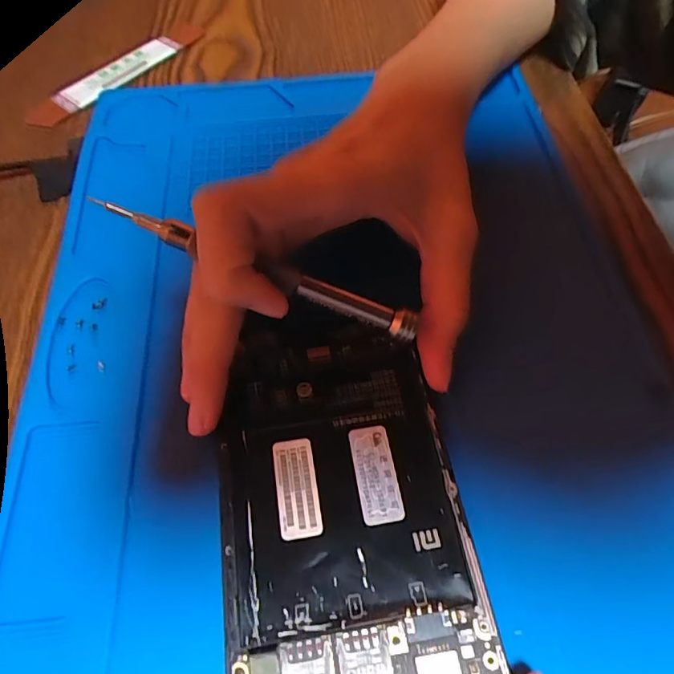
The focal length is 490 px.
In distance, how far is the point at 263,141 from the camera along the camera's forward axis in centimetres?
24.6

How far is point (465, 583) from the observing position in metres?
0.138

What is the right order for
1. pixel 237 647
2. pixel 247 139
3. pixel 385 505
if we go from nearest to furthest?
pixel 237 647 < pixel 385 505 < pixel 247 139

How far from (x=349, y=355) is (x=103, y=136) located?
0.175 m

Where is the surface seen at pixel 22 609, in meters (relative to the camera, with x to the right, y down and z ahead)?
(-0.092, 0.079, 0.143)

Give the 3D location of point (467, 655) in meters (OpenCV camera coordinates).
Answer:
(0.034, 0.083, 0.128)

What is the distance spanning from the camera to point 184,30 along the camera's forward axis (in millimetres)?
297

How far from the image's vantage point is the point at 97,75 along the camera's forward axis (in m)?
0.278

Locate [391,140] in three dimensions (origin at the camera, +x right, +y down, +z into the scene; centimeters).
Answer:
(2.0, -7.1, 17.7)

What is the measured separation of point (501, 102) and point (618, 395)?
162 millimetres

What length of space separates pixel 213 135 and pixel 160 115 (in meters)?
0.032

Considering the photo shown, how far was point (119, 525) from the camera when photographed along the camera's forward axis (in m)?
0.156

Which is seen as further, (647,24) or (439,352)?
(647,24)

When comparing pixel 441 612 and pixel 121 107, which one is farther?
pixel 121 107

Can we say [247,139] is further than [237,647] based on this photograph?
Yes

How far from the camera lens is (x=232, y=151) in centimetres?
24.2

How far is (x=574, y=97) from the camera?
0.264 meters

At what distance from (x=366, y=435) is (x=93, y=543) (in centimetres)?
9.2

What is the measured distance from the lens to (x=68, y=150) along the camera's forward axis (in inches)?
9.71

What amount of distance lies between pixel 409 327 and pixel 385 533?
0.063 m

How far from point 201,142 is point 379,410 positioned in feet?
0.551

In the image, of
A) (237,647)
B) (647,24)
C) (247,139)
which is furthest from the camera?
(647,24)

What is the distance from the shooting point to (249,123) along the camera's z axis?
25.2cm
